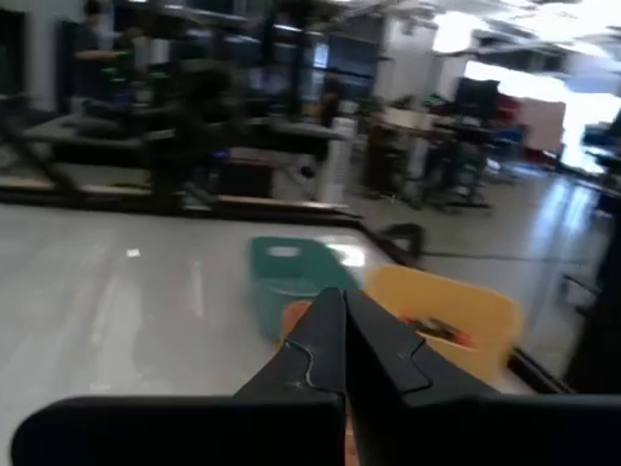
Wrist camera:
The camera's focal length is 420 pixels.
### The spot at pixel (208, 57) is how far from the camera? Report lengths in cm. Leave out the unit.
57.0

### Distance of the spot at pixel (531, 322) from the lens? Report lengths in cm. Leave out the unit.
235.0

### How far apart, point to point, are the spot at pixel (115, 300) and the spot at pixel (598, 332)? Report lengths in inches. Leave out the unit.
58.7

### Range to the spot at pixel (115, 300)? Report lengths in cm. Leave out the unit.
44.1

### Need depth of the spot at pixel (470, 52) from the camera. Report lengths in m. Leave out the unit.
4.815

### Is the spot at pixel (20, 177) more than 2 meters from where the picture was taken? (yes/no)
no

